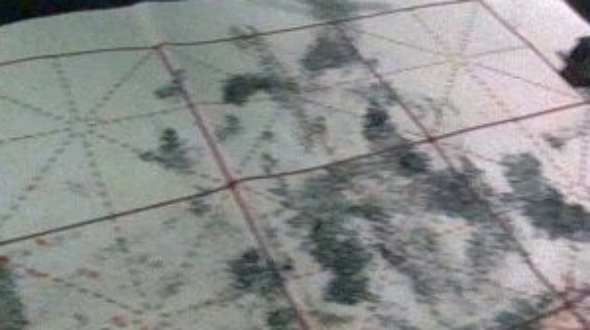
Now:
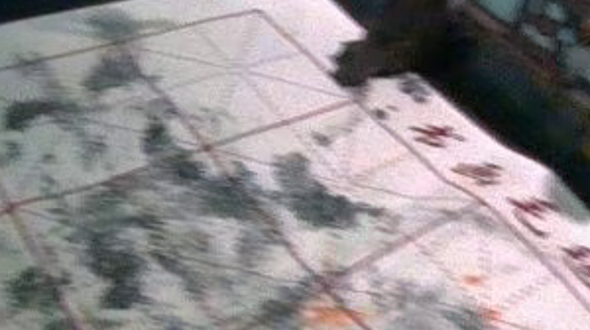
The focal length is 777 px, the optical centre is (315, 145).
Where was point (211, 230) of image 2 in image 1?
[438, 228]
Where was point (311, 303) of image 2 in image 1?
[553, 322]
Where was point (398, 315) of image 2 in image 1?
out of view
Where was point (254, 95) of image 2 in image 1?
[479, 88]
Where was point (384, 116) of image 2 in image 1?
out of view
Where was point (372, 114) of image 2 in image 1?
out of view
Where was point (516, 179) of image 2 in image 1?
out of view
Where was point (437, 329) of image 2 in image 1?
out of view
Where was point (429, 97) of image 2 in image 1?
out of view
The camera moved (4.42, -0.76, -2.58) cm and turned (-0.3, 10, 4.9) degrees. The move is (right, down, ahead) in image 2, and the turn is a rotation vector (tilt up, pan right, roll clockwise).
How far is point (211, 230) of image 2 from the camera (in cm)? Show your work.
Same point in image 1: (438, 228)
Lens distortion: small
Without the rotation = (438, 228) rotated by (0.3, -10, -4.9) degrees = (308, 218)
Parallax in x = 308 - 211 = 97 px
Pixels from centre = 308 - 315 = -7 px
Depth = (focal length × move right - pixels from centre × move ahead) / parallax = (777 × 4.42 - (-7) × (-2.58)) / 97 = (3434.34 - 18.06) / 97 = 3416.28 / 97 = 35.2 cm
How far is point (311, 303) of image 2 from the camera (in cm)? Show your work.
Same point in image 1: (553, 322)
Lens distortion: small
Without the rotation = (553, 322) rotated by (0.3, -10, -4.9) degrees = (424, 297)
Parallax in x = 424 - 311 = 113 px
Pixels from centre = 424 - 315 = 109 px
Depth = (focal length × move right - pixels from centre × move ahead) / parallax = (777 × 4.42 - 109 × (-2.58)) / 113 = (3434.34 - (-281.22)) / 113 = 3715.56 / 113 = 32.9 cm
